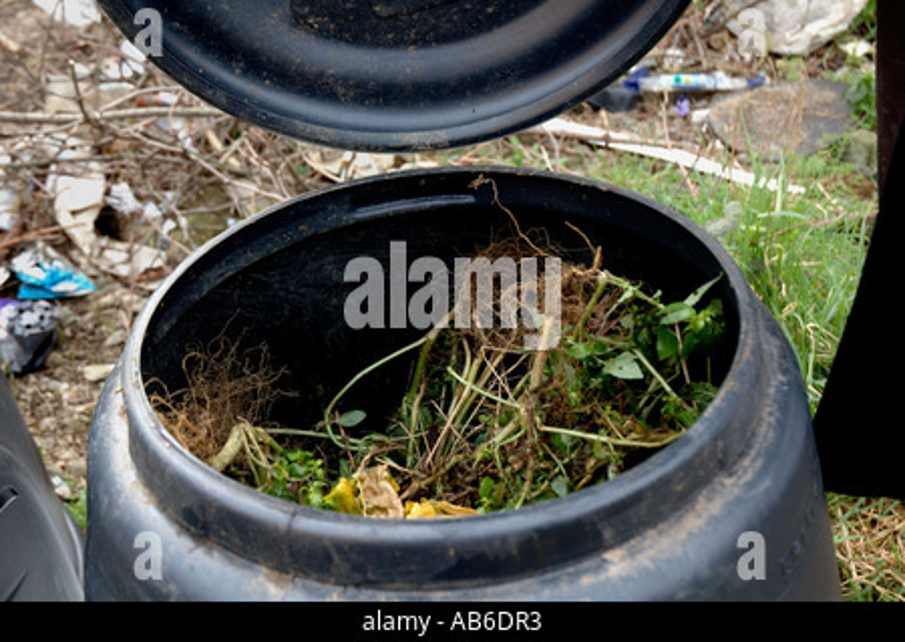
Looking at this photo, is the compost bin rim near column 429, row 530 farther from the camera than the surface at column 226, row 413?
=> no
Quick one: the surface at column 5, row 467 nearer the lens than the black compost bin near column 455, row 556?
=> no
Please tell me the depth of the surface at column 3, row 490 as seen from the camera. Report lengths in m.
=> Estimated at 1.52 m.
